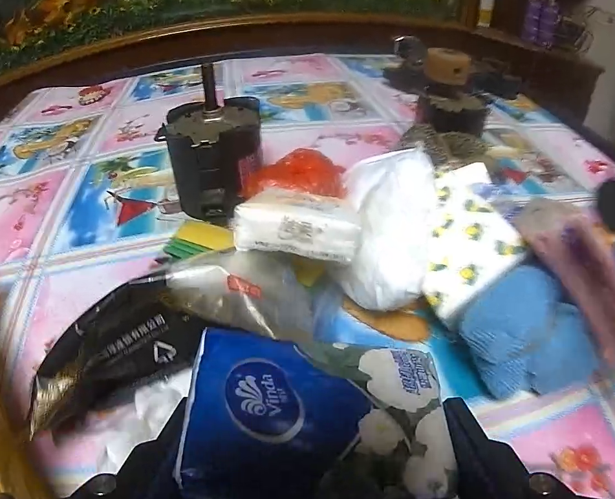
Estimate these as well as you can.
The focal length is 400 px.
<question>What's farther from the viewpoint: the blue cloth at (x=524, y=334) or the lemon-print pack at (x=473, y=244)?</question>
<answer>The lemon-print pack.</answer>
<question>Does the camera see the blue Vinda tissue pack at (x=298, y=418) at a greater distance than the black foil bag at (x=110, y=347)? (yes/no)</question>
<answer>No.</answer>
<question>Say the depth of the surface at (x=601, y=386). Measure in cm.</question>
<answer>15.2 cm.</answer>
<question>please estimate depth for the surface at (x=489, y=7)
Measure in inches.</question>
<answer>51.2 in.</answer>
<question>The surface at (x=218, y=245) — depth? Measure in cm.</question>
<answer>20.0 cm.</answer>
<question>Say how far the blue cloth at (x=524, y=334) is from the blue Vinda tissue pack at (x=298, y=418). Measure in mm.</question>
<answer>101 mm.</answer>
